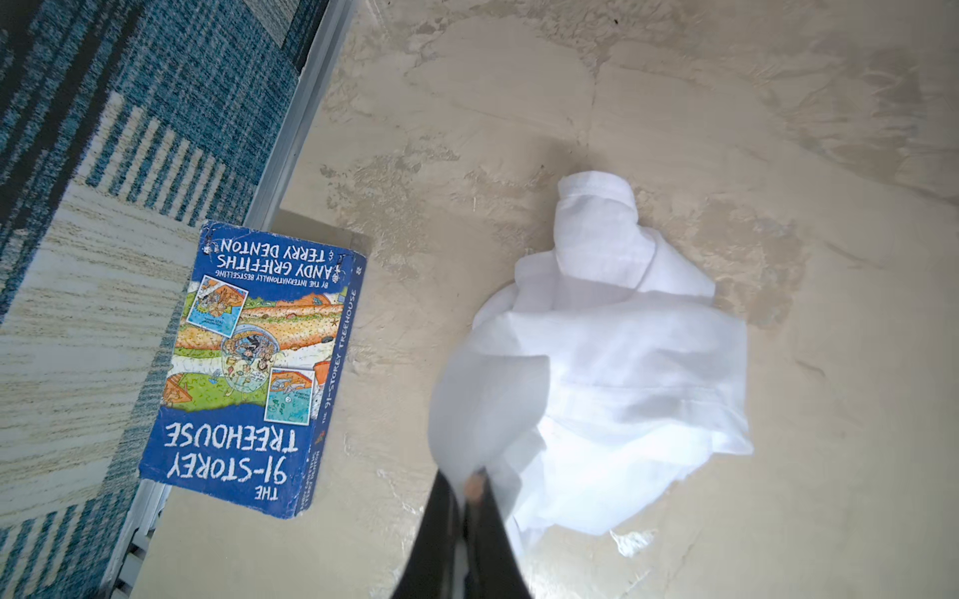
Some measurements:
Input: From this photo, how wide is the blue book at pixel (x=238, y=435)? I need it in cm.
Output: 13.4 centimetres
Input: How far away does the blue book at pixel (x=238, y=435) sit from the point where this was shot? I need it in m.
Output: 0.264 metres
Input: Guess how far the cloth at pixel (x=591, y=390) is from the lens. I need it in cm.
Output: 17.1 centimetres
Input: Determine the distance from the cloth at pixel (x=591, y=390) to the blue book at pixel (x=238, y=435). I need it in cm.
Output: 26.4 centimetres
